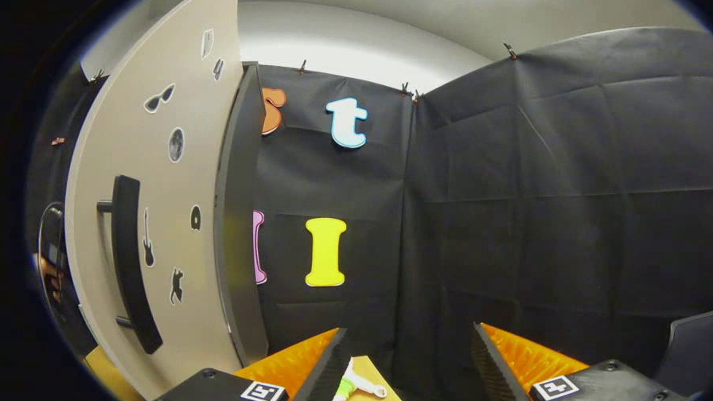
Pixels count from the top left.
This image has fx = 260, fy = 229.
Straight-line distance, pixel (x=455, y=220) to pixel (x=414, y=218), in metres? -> around 0.051 metres
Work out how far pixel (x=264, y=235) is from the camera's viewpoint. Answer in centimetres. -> around 19.2 centimetres
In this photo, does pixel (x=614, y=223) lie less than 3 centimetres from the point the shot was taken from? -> no
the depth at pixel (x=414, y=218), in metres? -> around 0.227 metres
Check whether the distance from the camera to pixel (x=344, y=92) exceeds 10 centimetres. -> yes
